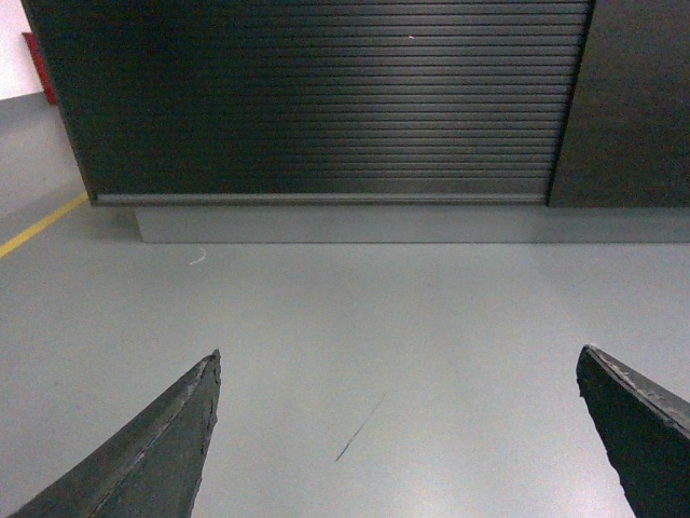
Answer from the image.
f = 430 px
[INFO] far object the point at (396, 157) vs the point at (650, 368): the point at (396, 157)
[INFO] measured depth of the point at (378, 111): 112.2 cm
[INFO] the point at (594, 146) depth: 113.2 cm
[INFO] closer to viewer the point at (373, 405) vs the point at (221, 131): the point at (373, 405)
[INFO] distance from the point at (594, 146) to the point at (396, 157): 52.1 cm
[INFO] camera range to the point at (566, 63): 104.9 cm
